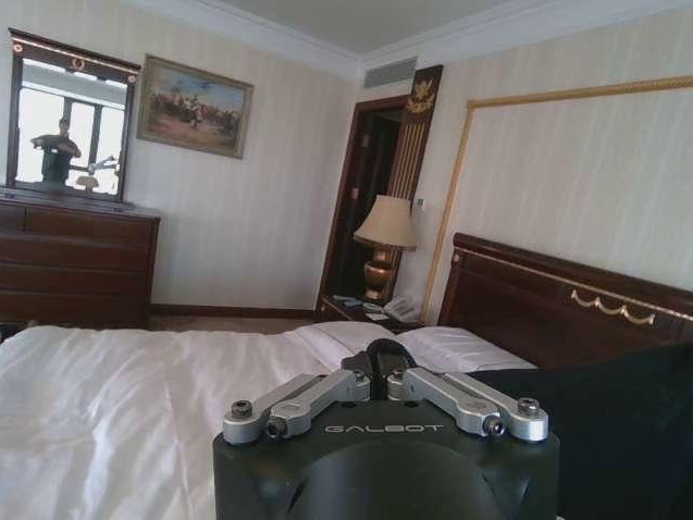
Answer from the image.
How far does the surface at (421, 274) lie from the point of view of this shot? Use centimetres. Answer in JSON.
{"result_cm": 286.0}
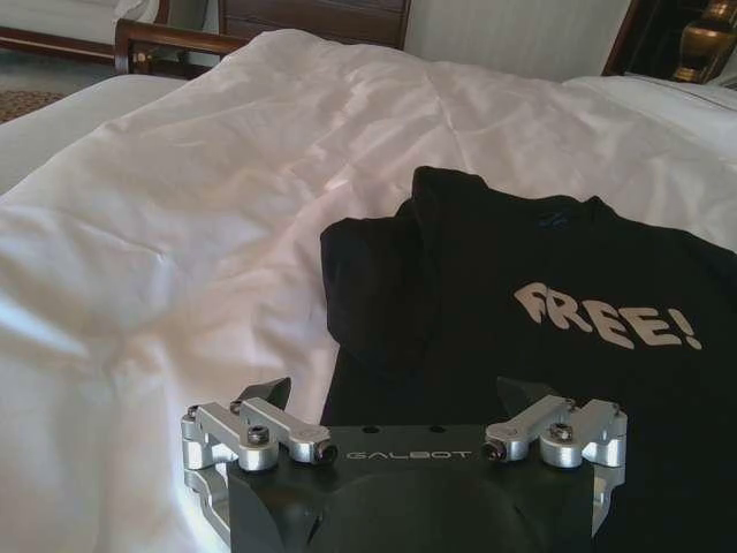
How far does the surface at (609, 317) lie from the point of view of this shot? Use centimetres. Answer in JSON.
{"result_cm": 40.2}
